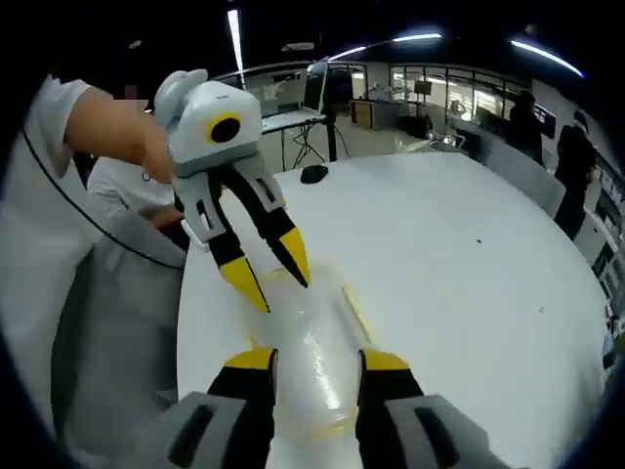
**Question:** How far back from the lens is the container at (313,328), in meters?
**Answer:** 0.25 m

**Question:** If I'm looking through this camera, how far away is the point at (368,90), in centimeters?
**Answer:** 394 cm

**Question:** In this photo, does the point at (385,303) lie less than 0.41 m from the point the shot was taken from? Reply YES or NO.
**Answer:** YES

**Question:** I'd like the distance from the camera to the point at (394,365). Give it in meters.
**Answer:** 0.08 m

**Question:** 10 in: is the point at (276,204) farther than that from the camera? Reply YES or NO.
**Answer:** NO

